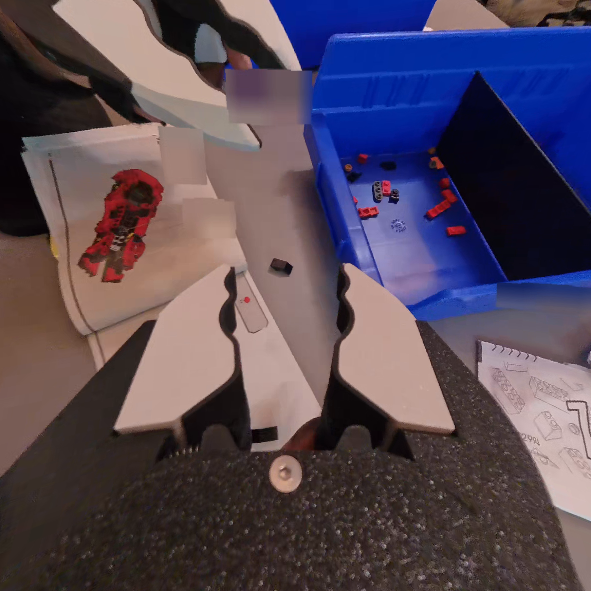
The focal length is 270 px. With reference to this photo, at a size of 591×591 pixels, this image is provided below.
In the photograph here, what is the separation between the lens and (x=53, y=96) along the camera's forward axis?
0.744ft

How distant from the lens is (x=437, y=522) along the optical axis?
1.81 inches

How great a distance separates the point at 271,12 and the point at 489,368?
0.852 ft

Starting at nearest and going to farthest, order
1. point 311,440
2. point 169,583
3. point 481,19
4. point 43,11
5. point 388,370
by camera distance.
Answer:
point 169,583 < point 388,370 < point 43,11 < point 311,440 < point 481,19

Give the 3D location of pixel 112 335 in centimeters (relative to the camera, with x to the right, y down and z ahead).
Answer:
(-13.6, 2.9, 20.1)

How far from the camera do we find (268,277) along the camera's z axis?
0.755 ft

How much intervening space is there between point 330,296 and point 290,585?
0.194 metres

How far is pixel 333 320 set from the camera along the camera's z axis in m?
0.220

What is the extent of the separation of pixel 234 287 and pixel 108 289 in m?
0.128

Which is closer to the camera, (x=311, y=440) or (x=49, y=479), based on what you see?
(x=49, y=479)

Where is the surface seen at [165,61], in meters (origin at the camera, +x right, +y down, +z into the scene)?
(-0.055, -0.098, 0.110)

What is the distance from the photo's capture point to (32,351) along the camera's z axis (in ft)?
0.637

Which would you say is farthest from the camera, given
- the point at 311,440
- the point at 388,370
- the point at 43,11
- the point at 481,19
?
the point at 481,19

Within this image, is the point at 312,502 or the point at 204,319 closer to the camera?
the point at 312,502

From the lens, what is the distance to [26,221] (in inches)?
8.69

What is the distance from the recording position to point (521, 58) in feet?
0.763

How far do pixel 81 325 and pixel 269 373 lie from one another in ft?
0.442

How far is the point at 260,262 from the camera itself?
23.5 cm

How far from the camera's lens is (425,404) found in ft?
0.220

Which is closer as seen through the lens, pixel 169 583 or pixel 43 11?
pixel 169 583

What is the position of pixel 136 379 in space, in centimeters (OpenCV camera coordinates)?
(-4.2, 2.2, 7.1)

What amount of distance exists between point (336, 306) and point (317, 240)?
0.065 meters

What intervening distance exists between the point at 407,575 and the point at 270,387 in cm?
16.1
